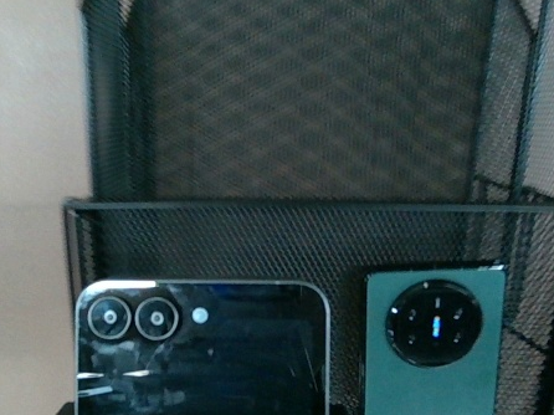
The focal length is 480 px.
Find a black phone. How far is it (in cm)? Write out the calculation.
Pixel: (203, 398)
Endpoints: (76, 411), (327, 411)
Apparent size = 327 - 76 = 251 px
True size ≈ 7.1 cm
Depth = focal length × true size / apparent size = 480 × 7.1 / 251 = 13.6 cm
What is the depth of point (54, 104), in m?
0.34
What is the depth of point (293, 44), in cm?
33.2
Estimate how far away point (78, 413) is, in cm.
13.5
